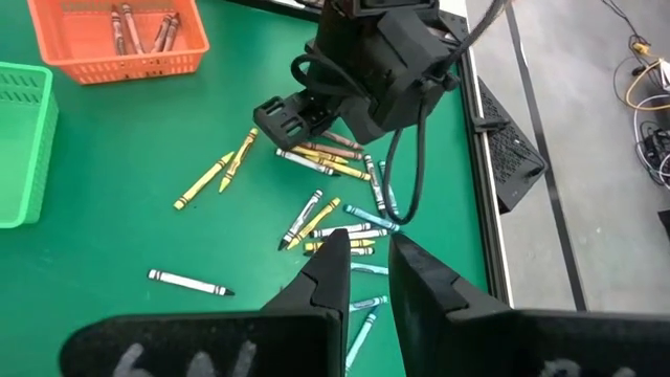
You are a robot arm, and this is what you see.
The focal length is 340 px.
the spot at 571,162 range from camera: 67.1 inches.
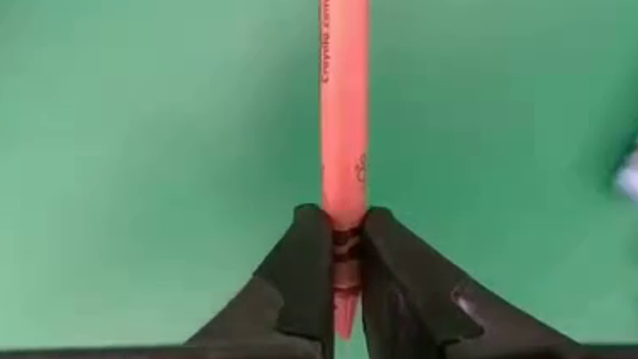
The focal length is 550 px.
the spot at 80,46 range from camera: 4.7 inches.
